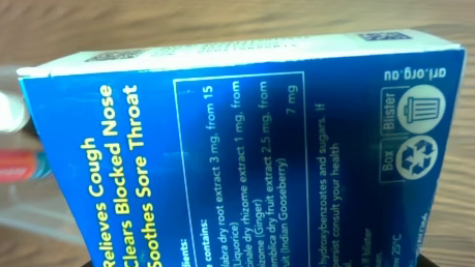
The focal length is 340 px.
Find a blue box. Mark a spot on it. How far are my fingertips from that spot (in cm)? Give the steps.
Where the fingertips would meet: at (258, 261), depth ≈ 9.5 cm
Blue box: at (246, 153), depth ≈ 6.3 cm
Forward = object depth - fingertip depth = 6.3 - 9.5 = -3.2 cm
Right of the fingertips ≈ -0.2 cm
Down from the fingertips ≈ -3.2 cm
Total distance = √(forward² + right² + down²) = √((-3.2)² + (-0.2)² + (-3.2)²) = 4.5 cm
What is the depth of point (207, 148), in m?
0.063
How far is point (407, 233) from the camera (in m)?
0.069
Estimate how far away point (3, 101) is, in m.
0.258
